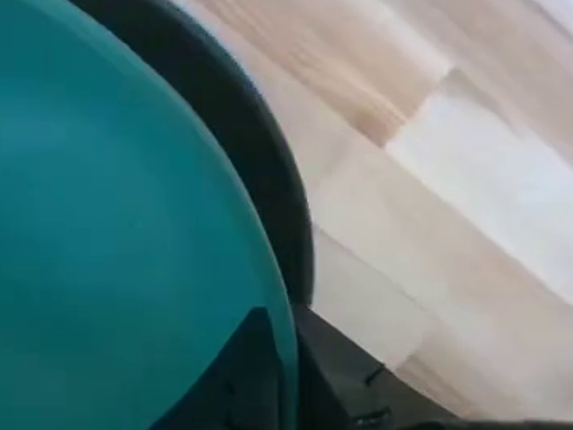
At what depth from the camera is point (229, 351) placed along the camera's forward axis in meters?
0.082

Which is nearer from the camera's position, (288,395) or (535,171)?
(288,395)

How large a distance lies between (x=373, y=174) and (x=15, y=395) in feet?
0.544

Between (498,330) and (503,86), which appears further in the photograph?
(498,330)

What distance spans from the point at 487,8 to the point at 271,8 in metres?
0.085

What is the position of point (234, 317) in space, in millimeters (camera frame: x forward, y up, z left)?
(120, -24, 12)

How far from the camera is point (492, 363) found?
0.265 meters

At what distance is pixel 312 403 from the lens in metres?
0.075

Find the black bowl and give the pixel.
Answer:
[258,107]

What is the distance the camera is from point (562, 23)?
0.221 metres

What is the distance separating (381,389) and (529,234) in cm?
20.0

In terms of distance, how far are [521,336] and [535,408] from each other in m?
0.043

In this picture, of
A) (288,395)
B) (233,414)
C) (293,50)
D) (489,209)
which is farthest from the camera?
(489,209)

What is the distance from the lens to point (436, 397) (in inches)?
10.60

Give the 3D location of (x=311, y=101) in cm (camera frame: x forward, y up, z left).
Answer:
(22.4, 4.8, -1.0)

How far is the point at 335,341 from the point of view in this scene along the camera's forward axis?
0.088 metres

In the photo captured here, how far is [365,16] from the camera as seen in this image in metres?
0.216

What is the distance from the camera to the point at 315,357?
0.080 meters
